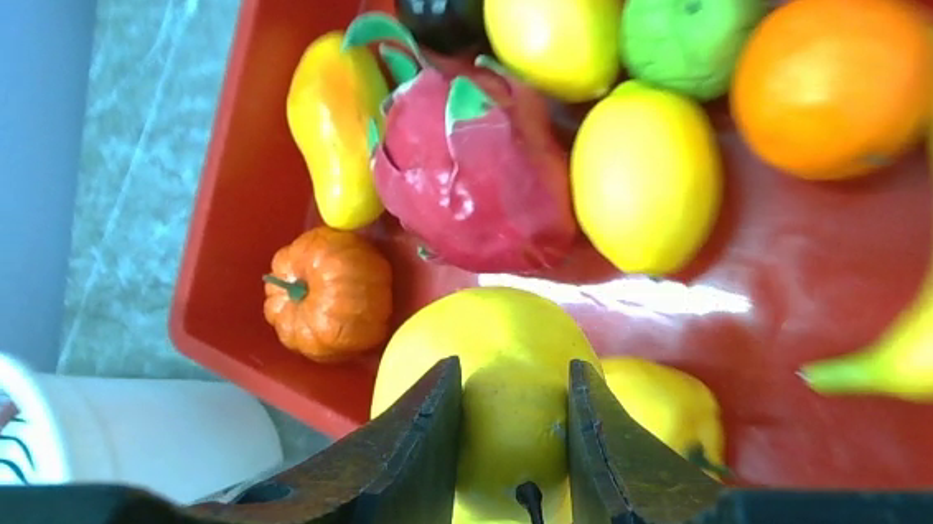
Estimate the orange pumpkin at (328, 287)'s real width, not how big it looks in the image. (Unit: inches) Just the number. 3.0
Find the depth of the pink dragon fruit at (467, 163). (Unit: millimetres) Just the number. 286
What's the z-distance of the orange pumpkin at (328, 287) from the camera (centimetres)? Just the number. 37.0
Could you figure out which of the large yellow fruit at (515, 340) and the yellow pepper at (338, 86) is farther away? yellow pepper
